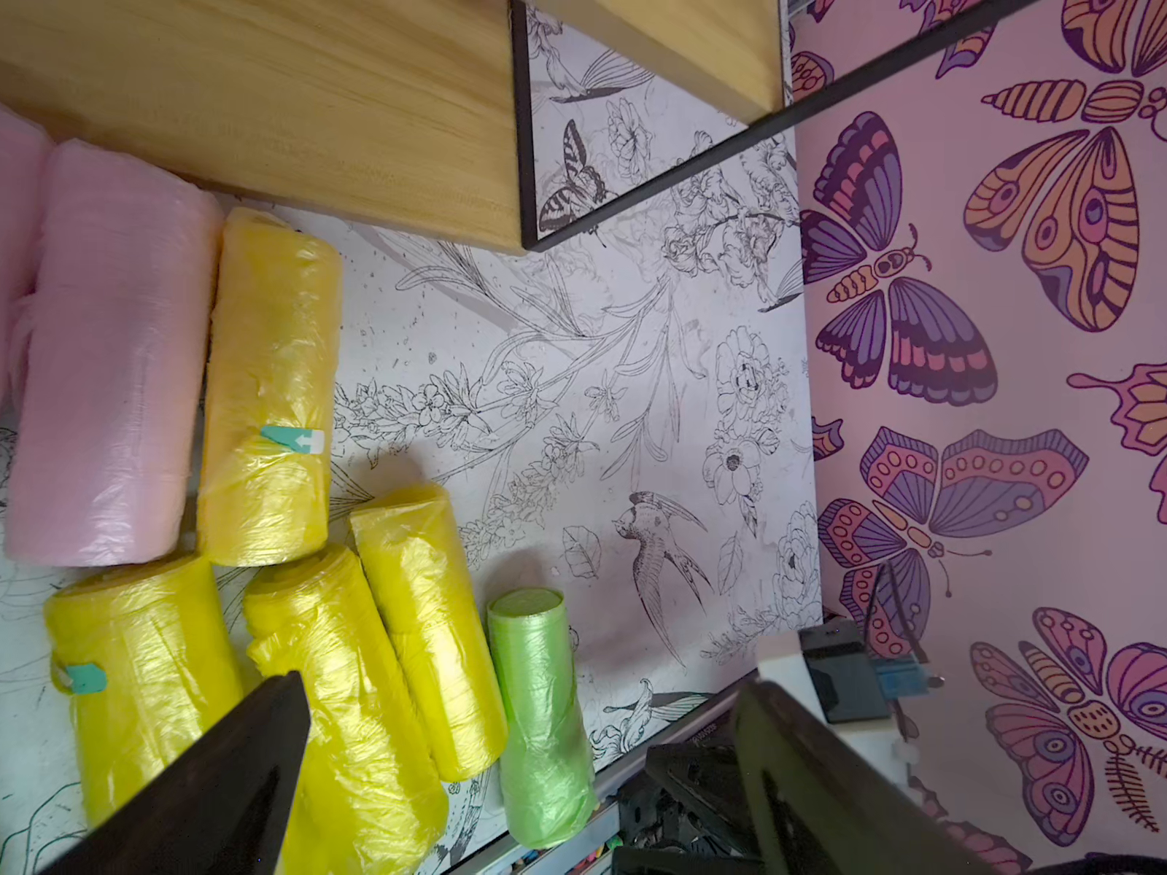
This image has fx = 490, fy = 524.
What's the end-to-end length of the pink roll at pixel <112, 323> in centimetres?
13.7 centimetres

Camera distance of the green roll at pixel <545, 763> in centimetres?
28.6 centimetres

From where this photo was taken, how far away is the yellow roll at pixel <263, 494> in centimetres?
20.3 centimetres

